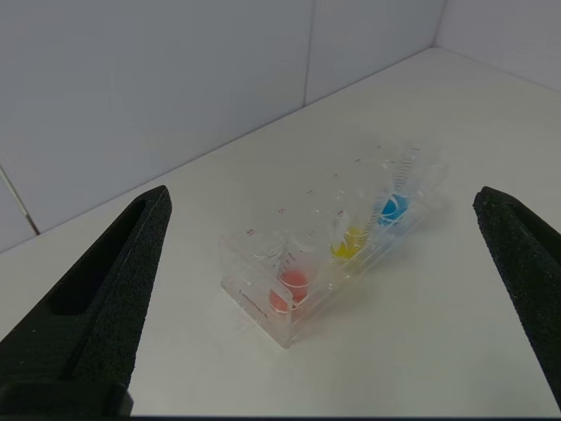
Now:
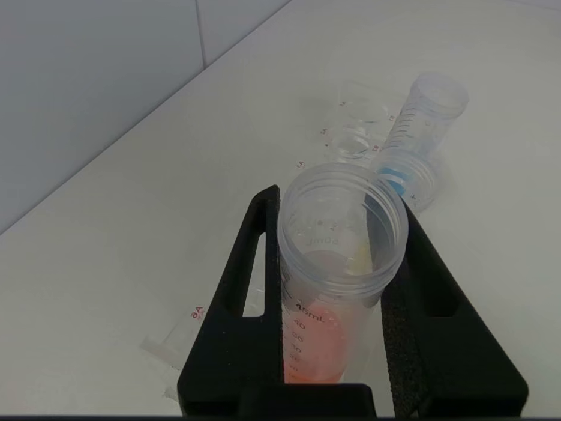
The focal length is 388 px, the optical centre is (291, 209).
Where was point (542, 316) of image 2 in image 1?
[482, 322]
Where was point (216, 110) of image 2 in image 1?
[302, 135]
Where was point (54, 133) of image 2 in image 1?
[198, 126]
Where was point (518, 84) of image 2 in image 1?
[550, 165]
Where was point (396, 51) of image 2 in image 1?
[455, 120]
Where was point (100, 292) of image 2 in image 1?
[199, 224]
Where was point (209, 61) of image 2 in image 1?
[307, 102]
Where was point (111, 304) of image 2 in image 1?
[204, 232]
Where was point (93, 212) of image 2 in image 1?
[207, 179]
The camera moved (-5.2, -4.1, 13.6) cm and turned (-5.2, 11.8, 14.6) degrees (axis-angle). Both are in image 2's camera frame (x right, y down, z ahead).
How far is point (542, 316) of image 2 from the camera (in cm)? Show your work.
In image 1: (482, 322)
Lens distortion: small
With the camera's turn undone = (482, 322) rotated by (5.2, -11.8, -14.6) degrees = (405, 241)
Parallax in x = 405 − 542 = -137 px
Pixels from centre = 405 − 291 = 114 px
Depth = (focal length × move right − pixels from centre × move ahead) ÷ parallax = (388 × (-5.2) − 114 × 13.6) ÷ (-137) = (-2017.6 − 1550.4) ÷ (-137) = -3568 ÷ (-137) = 26.0 cm
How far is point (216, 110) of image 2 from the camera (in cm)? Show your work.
In image 1: (302, 135)
Lens distortion: small
With the camera's turn undone = (302, 135) rotated by (5.2, -11.8, -14.6) degrees = (197, 106)
Parallax in x = 197 − 216 = -19 px
Pixels from centre = 197 − 291 = -94 px
Depth = (focal length × move right − pixels from centre × move ahead) ÷ parallax = (388 × (-5.2) − (-94) × 13.6) ÷ (-19) = (-2017.6 − (-1278.4)) ÷ (-19) = -739.2 ÷ (-19) = 38.9 cm
